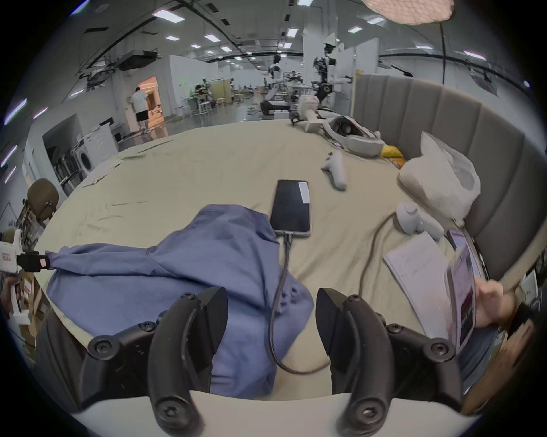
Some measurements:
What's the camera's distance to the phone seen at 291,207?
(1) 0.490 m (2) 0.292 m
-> (2) 0.292 m
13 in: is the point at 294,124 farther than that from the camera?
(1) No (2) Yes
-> (2) Yes
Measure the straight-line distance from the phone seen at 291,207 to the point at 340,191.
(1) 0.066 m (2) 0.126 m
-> (2) 0.126 m
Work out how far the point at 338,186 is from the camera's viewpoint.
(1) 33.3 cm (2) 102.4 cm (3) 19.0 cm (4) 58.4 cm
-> (1) 33.3 cm
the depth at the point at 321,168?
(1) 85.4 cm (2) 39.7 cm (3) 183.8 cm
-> (2) 39.7 cm
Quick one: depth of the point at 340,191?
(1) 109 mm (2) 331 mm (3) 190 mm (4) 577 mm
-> (2) 331 mm
